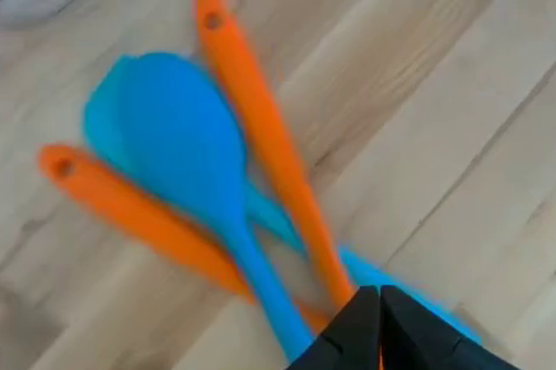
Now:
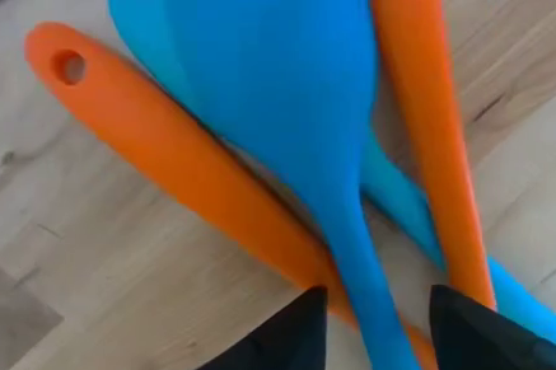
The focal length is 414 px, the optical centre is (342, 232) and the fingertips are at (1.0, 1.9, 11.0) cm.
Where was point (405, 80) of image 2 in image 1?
[264, 150]
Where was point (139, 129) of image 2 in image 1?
[107, 199]
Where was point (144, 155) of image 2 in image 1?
[112, 214]
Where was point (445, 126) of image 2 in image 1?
[293, 173]
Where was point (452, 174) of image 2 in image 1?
[304, 206]
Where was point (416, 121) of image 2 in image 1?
[275, 172]
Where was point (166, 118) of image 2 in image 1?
[123, 190]
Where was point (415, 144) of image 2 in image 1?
[278, 186]
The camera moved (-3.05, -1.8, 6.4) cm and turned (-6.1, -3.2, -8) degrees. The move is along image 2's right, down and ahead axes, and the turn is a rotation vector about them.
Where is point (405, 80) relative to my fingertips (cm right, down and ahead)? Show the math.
Match in image 1: (264, 150)
Lens distortion: small
With the camera's turn undone = (264, 150) rotated by (6.1, 3.2, 8) degrees = (301, 95)
Shift in x = 301 - 405 = -104 px
Pixels from centre = 301 - 342 = -41 px
Depth = (focal length * move right - pixels from centre * move ahead) / shift = (414 * (-3.05) - (-41) * 6.4) / (-104) = (-1262.7 - (-262.4)) / (-104) = -1000.3 / (-104) = 9.6 cm
Right of the camera = (x - centre x) * depth / focal length = (405 - 342) * 9.6 / 414 = 1.5 cm
Down from the camera = (y - centre y) * depth / focal length = (80 - 232) * 9.6 / 414 = -3.5 cm
Offset = (right, down, depth) - fingertips = (1.5, -3.5, 9.6) - (1.0, 1.9, 11.0) = (0.5, -5.4, -1.4) cm
Between the fingers? no
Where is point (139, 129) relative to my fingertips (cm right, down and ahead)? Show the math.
Match in image 1: (107, 199)
Lens distortion: small
With the camera's turn undone = (107, 199) rotated by (6.1, 3.2, 8) degrees = (142, 125)
Shift in y = 125 - 129 = -4 px, too small to triangulate
Depth by eye ~ 9.2 cm
Right of the camera = (x - centre x) * depth / focal length = (139 - 342) * 9.2 / 414 = -4.5 cm
Down from the camera = (y - centre y) * depth / focal length = (129 - 232) * 9.2 / 414 = -2.3 cm
Offset = (right, down, depth) - fingertips = (-4.5, -2.3, 9.2) - (1.0, 1.9, 11.0) = (-5.5, -4.2, -1.8) cm
Between the fingers? no
